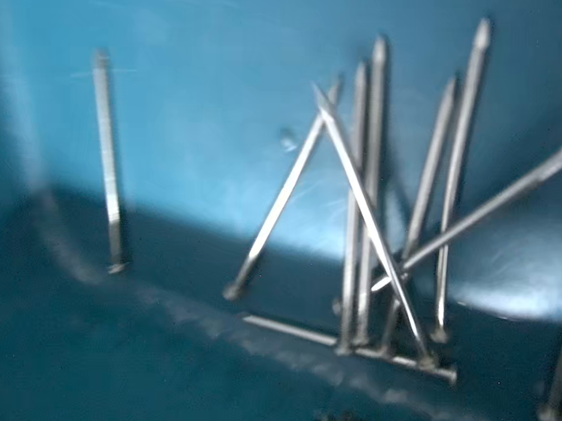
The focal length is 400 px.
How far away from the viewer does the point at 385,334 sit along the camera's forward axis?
11.5 cm

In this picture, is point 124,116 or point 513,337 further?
point 124,116

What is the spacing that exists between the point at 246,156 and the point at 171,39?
37 mm

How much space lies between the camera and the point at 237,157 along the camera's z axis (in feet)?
0.399

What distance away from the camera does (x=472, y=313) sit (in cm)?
10.0

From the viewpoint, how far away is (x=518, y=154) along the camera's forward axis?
0.273ft

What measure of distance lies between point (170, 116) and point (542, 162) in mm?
104

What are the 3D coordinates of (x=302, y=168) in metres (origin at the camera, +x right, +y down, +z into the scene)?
(0.007, -0.011, 0.112)

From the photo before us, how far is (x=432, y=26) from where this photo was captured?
84mm

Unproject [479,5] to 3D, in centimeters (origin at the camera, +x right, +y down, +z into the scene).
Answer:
(4.1, -4.0, 7.8)

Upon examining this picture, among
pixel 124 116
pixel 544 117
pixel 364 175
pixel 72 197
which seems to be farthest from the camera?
pixel 72 197

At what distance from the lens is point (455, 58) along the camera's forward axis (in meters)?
0.083

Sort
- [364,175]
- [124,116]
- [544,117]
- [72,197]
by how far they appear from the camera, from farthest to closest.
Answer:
[72,197]
[124,116]
[364,175]
[544,117]

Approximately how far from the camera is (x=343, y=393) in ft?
0.397

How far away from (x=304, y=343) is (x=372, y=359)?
0.075 ft

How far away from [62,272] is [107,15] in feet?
0.305

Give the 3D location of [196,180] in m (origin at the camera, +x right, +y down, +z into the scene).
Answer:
(-0.026, -0.009, 0.132)

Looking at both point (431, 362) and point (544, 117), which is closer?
point (544, 117)

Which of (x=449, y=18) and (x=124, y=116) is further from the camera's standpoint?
(x=124, y=116)

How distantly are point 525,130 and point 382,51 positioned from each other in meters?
0.036

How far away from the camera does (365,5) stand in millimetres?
89

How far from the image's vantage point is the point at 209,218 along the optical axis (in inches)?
5.33

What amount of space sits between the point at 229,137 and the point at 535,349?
0.099 meters
